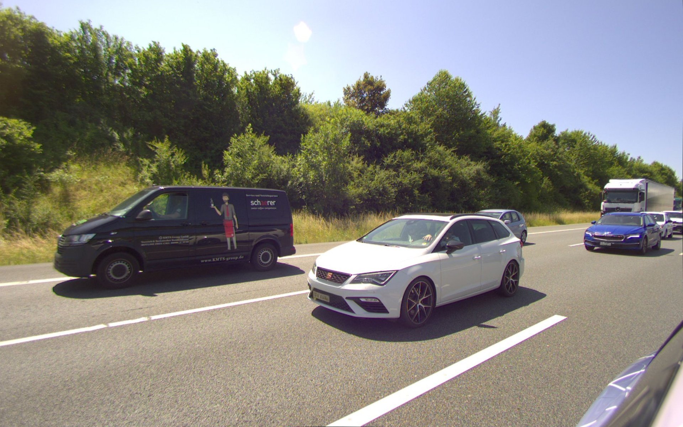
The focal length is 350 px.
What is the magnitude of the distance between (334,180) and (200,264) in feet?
42.9

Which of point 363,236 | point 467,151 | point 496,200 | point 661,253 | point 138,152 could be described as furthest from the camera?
point 467,151

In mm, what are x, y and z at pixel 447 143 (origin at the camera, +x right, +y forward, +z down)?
(11242, 35994, -6470)

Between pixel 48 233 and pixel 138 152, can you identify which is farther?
pixel 138 152

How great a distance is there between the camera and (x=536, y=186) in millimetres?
44729

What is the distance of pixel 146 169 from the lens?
59.8 feet

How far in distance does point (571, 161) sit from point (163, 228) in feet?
217

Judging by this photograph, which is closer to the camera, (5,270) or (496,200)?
(5,270)

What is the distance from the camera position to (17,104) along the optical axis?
17552 mm

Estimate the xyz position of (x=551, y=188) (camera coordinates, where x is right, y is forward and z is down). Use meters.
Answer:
(28.39, 46.80, -2.65)

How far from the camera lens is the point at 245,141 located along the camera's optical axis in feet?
60.7

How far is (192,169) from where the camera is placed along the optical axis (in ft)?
68.3

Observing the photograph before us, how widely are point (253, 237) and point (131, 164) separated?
14138mm

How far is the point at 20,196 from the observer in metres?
13.6

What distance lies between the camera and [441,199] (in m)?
28.1

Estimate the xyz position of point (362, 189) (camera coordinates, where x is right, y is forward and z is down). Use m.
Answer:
(1.63, 22.67, -1.21)

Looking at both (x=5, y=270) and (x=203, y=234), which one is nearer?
(x=203, y=234)

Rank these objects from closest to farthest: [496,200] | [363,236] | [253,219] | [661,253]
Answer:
[363,236] < [253,219] < [661,253] < [496,200]

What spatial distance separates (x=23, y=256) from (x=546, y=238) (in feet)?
66.9

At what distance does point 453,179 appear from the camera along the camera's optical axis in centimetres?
2854

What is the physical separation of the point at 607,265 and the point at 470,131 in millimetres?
26392

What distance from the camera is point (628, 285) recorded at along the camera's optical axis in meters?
7.13

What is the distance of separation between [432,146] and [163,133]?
20.9 meters
